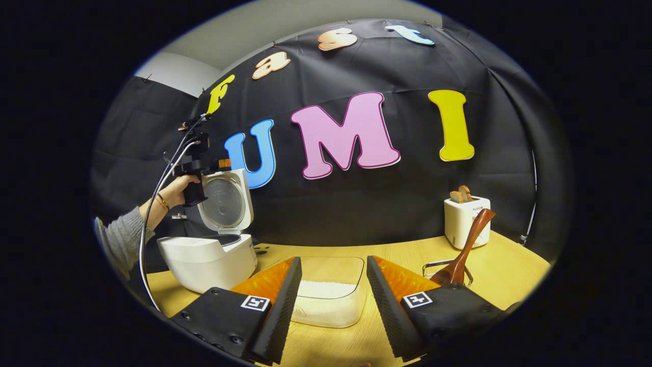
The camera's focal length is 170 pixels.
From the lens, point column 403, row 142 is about 20 in away.
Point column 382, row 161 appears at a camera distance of 21 in.
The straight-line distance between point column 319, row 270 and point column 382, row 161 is 18 in.
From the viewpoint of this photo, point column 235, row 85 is 26 in away.
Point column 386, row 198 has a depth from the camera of 22 in.
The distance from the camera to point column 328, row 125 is 22 in.
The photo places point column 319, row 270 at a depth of 18 in.
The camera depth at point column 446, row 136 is 18 in.
